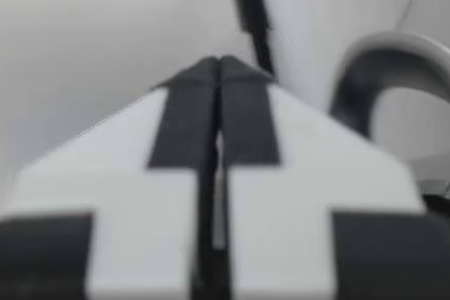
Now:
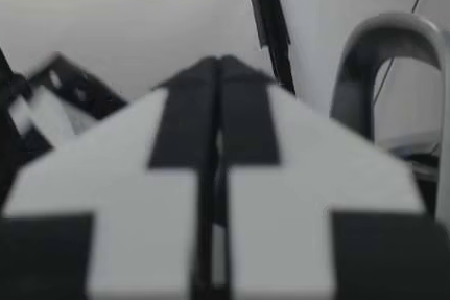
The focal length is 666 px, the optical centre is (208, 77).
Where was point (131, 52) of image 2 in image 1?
[99, 38]
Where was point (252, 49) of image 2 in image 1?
[228, 34]
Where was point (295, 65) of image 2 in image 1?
[278, 52]
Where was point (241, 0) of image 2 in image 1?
out of view
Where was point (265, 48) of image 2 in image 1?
[247, 35]
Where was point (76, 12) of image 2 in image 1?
out of view
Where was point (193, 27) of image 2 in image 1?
[166, 10]
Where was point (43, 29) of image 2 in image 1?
[2, 15]
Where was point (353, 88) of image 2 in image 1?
[347, 116]
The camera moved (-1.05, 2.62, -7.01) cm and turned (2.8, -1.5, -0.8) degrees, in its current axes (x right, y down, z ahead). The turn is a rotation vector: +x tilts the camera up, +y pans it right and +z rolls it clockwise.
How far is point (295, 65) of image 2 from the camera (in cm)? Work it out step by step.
In image 1: (278, 52)
Lens distortion: small
With the camera's turn undone = (278, 52) rotated by (-2.8, 1.5, 0.8) degrees = (296, 86)
Disparity in y = 86 − 65 = 21 px
Pixels from centre = 86 − 77 = 9 px
Depth = (focal length × move down − pixels from centre × move ahead) / disparity = (666 × 2.62 − 9 × (-7.01)) / 21 = (1744.92 − (-63.09)) / 21 = 1808.01 / 21 = 86.1 cm
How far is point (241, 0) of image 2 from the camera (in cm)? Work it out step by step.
In image 1: out of view, so can't triangulate
Depth by eye ≈ 96.0 cm
